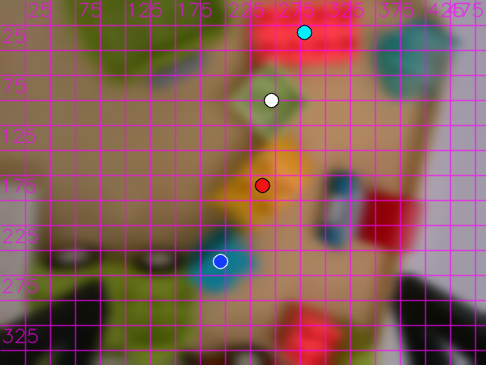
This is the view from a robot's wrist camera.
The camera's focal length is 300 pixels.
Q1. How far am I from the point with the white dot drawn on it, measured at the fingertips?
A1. It measures 108 millimetres.

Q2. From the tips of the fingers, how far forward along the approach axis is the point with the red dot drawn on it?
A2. The point with the red dot drawn on it is 85 millimetres ahead.

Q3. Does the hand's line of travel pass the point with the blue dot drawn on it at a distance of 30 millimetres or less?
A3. no

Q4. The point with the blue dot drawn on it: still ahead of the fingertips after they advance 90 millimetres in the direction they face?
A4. no

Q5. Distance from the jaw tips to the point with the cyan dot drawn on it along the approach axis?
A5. 122 millimetres.

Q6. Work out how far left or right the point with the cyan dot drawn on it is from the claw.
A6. About 32 millimetres right, I think.

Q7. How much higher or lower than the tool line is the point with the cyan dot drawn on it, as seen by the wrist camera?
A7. Should be 77 millimetres up.

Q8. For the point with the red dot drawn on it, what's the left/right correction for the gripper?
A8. 7 millimetres right or so.

